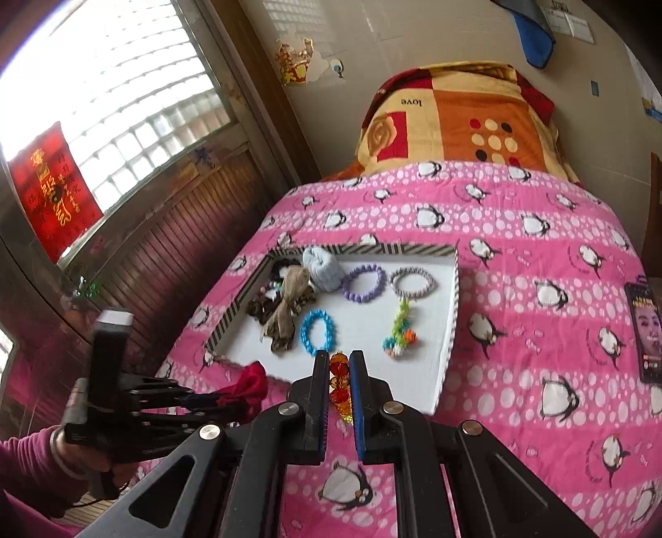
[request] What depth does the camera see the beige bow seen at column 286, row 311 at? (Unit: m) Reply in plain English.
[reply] About 0.346 metres from the camera.
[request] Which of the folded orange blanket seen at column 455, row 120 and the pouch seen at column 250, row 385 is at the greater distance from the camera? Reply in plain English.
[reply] Looks like the folded orange blanket.
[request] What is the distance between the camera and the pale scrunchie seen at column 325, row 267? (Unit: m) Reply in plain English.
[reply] The camera is 0.354 metres from the pale scrunchie seen at column 325, row 267.
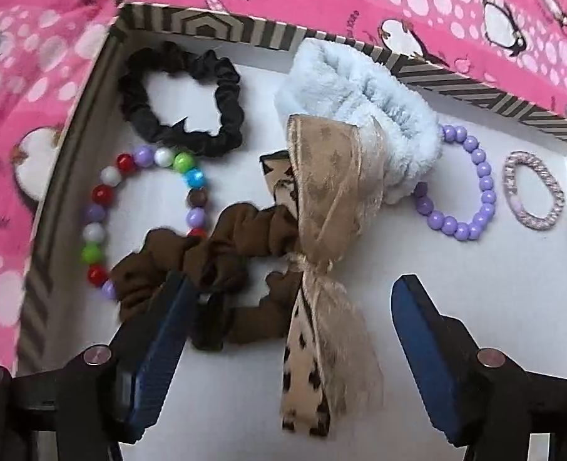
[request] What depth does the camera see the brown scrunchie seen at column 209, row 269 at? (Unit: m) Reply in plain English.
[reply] About 0.141 metres from the camera.
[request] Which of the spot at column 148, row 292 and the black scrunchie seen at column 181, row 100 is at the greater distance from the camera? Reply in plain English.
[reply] Looks like the black scrunchie seen at column 181, row 100.
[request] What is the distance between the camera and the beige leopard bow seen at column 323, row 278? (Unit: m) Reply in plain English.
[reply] The camera is 0.141 metres from the beige leopard bow seen at column 323, row 278.
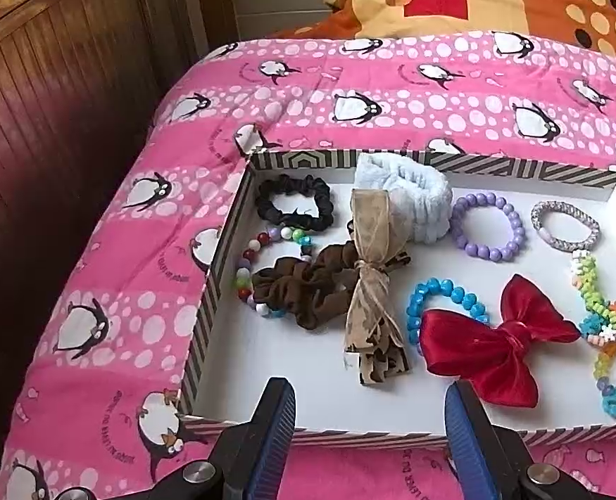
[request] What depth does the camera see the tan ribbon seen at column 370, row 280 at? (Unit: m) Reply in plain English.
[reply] About 0.260 metres from the camera.
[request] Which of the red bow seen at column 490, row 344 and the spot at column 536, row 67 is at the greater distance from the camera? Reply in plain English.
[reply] Looks like the spot at column 536, row 67.
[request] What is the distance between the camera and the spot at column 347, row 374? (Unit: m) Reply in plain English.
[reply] The camera is 0.255 metres from the spot at column 347, row 374.
